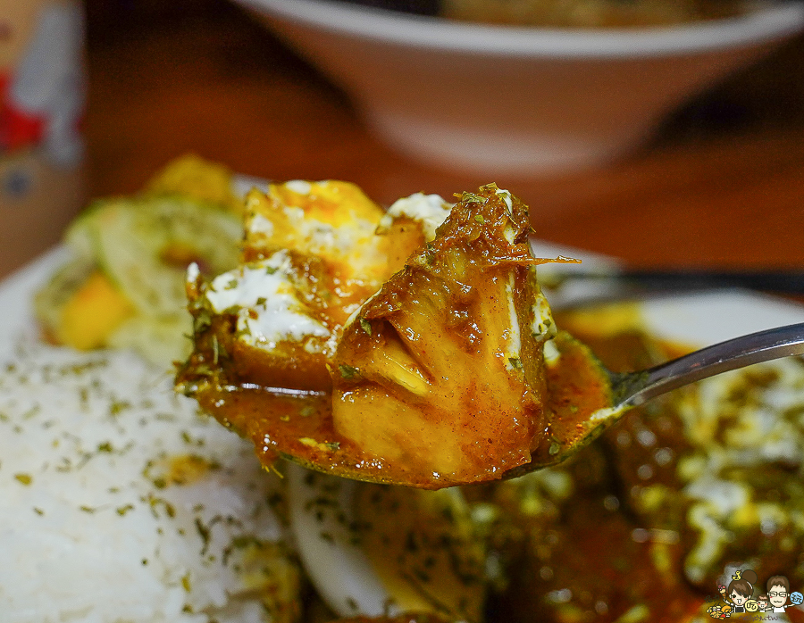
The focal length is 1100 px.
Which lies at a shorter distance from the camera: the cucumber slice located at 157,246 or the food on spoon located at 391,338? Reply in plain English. Looks like the food on spoon.
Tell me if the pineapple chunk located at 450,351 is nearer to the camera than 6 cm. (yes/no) no
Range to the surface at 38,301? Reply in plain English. The surface at 38,301 sits about 25.4 cm away.
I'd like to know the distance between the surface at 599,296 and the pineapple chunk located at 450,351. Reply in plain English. approx 11.8 cm
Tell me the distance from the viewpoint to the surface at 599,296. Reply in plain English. It's roughly 26.8 cm from the lens.
